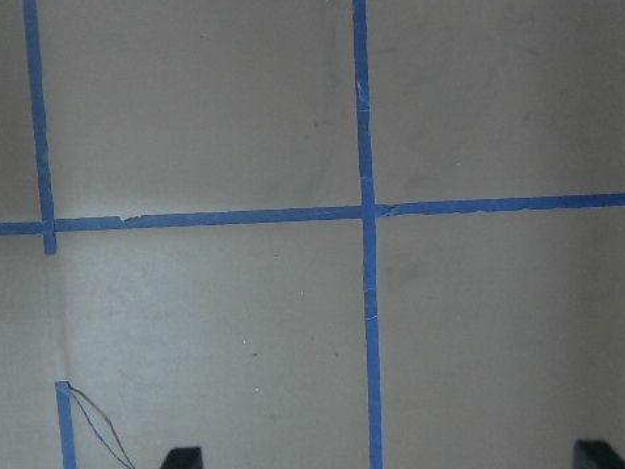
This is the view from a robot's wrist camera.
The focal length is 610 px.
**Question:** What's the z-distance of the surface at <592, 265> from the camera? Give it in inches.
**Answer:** about 18.6 inches

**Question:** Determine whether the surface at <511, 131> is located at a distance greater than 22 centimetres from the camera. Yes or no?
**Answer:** yes

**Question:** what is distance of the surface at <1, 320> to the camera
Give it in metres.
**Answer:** about 0.485 metres

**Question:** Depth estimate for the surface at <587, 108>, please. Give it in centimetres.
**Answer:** about 46.0 centimetres

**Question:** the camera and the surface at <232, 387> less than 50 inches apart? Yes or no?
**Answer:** yes

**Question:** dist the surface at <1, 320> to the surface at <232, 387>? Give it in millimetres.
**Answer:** about 186 millimetres

